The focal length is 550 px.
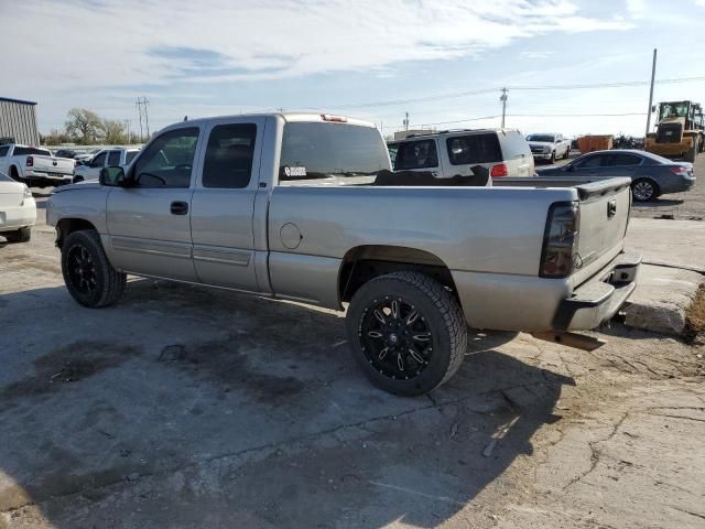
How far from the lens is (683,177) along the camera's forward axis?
15.1 metres

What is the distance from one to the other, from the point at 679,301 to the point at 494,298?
115 inches

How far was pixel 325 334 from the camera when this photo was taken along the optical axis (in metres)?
5.13

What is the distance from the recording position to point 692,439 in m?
3.30

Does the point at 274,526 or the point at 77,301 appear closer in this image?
the point at 274,526

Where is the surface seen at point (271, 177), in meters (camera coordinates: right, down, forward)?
(-0.63, -0.67, 4.30)

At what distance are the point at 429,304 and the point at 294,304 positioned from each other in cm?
275

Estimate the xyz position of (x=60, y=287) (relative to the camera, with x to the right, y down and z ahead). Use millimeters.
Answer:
(-3715, 287, 7016)

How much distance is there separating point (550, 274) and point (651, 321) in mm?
2515

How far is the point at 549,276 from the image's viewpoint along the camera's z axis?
125 inches

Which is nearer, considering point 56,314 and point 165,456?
point 165,456

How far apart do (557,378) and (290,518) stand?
8.08ft

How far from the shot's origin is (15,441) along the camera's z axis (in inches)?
129

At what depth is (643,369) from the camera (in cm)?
435

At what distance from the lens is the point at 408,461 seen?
10.2 feet

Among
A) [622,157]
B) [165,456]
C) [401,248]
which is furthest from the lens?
[622,157]

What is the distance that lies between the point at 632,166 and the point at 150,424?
15389mm

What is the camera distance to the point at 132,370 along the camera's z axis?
429 centimetres

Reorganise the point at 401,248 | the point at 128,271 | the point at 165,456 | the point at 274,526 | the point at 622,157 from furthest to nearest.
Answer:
the point at 622,157
the point at 128,271
the point at 401,248
the point at 165,456
the point at 274,526

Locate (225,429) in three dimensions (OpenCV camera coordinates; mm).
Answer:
(-787, 1019, 3416)

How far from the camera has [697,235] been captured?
384 inches

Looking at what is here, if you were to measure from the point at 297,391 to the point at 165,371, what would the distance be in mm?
1110

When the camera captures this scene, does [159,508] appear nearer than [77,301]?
Yes
